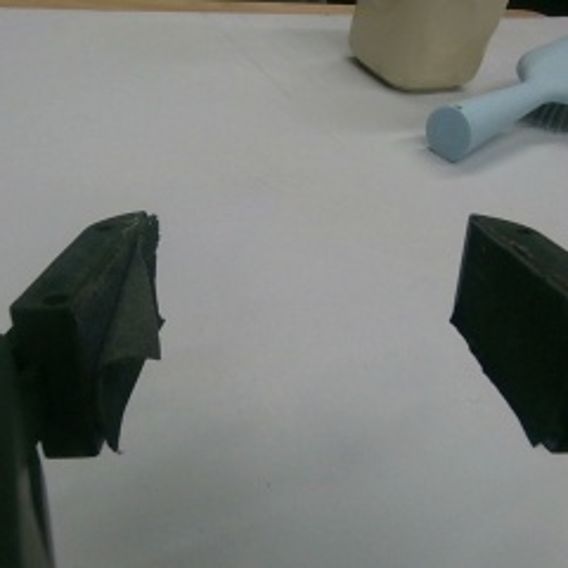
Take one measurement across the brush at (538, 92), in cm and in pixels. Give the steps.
Actual size ≈ 5.3 cm
Opposite edges: (529, 53), (547, 129)
Apparent size = √((547 - 529)² + (129 - 53)²) = 78 px
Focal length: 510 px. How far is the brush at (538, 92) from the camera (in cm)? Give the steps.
Distance = focal length · actual size / apparent size = 510 · 5.3 / 78 = 34.7 cm
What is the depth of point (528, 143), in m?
0.33
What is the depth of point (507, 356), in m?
0.09
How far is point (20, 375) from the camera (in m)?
0.07
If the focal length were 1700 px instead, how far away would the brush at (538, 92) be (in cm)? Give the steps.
Distance = focal length · actual size / apparent size = 1700 · 5.3 / 78 = 115.5 cm
